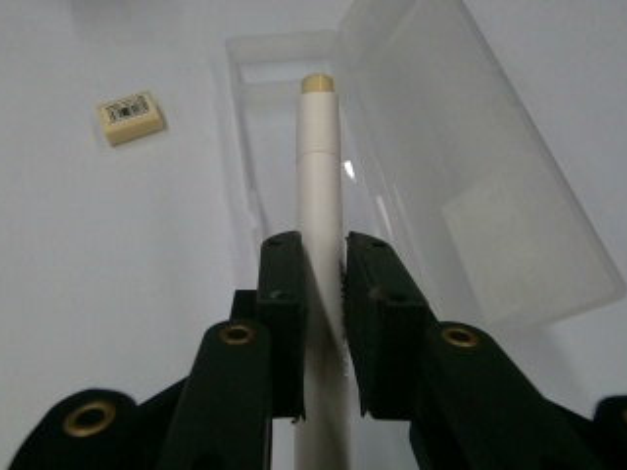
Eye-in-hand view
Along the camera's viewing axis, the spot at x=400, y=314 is seven centimetres out.
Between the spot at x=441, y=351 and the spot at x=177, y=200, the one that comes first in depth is the spot at x=441, y=351.
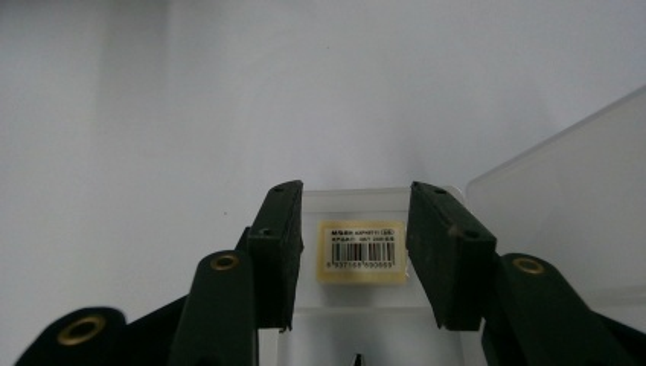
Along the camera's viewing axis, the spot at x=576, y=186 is eight centimetres out.
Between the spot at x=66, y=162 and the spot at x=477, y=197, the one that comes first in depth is the spot at x=477, y=197.
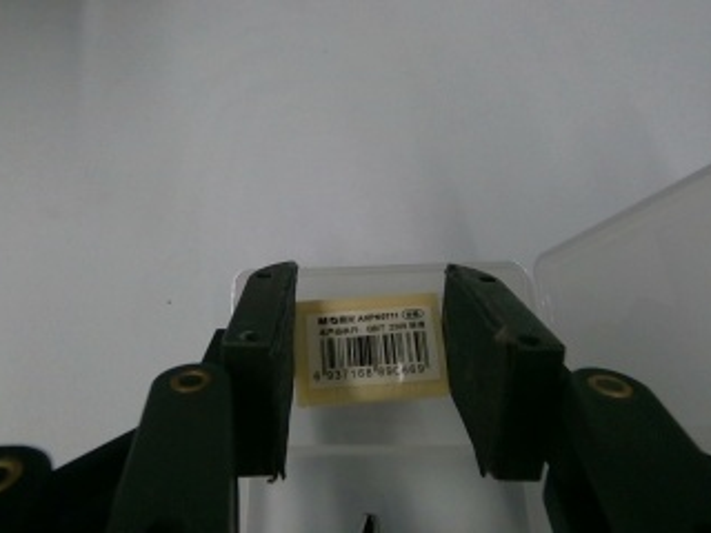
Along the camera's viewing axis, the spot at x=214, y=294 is fourteen centimetres out.
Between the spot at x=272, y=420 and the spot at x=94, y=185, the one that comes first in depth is the spot at x=272, y=420.
